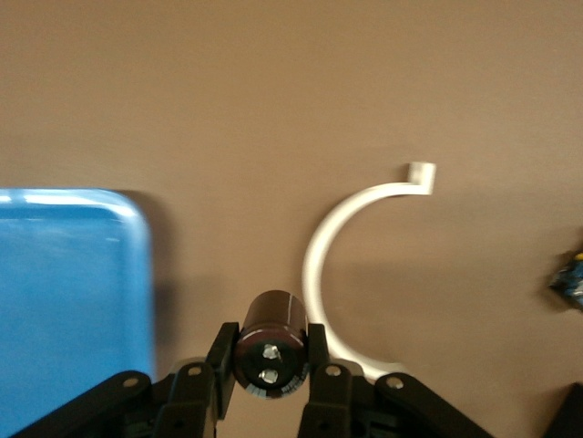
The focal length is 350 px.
Going by depth from the camera, is the point at [493, 187] the nearer one relative to the capacitor at [270, 345]? (yes/no) -> no
Who's farther from the camera here, the point at [104, 34] or the point at [516, 407]? -> the point at [516, 407]
How far apart, point to point, are the capacitor at [270, 345] and the point at [75, 274]? Use mm. A rough figure will do. -> approx. 223 millimeters
Is the point at [305, 35] out past 400 millimeters from the camera? (yes/no) -> no
